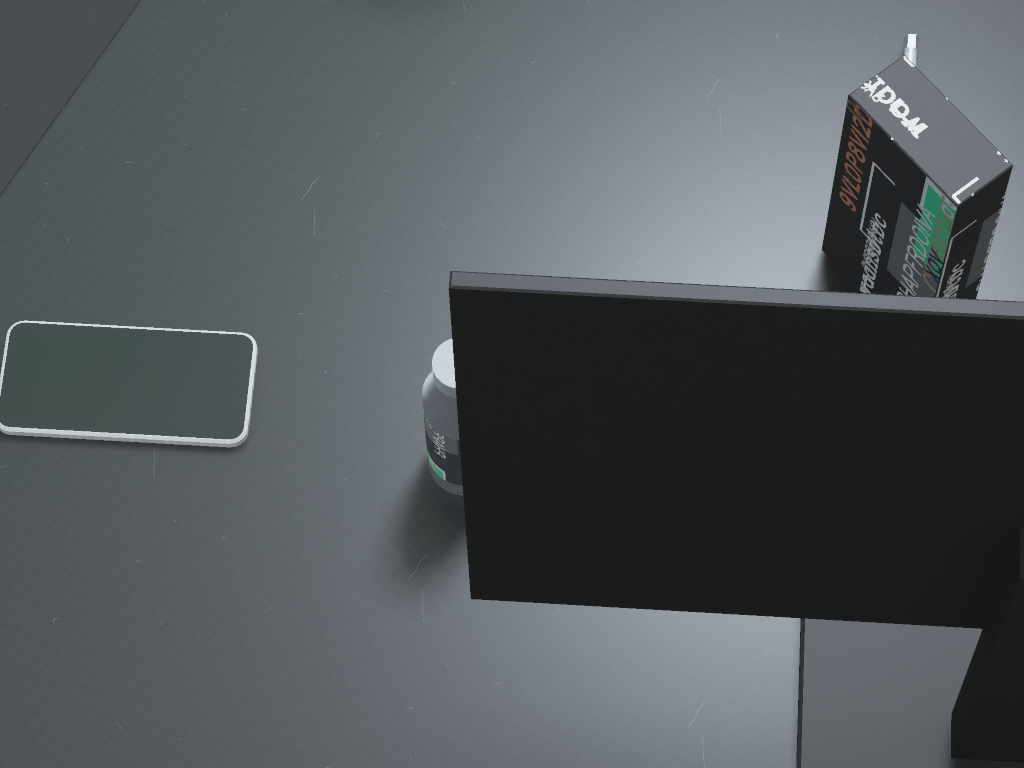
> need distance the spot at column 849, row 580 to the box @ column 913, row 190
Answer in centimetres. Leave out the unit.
25
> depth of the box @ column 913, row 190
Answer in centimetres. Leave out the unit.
163
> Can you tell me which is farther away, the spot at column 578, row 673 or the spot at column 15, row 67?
spot at column 15, row 67
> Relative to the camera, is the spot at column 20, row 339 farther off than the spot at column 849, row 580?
yes
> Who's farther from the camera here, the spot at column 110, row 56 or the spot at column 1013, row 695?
spot at column 110, row 56
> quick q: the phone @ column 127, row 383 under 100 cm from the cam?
no
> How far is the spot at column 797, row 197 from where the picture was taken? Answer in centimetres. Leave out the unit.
180
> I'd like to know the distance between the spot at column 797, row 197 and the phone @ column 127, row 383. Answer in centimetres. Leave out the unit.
41
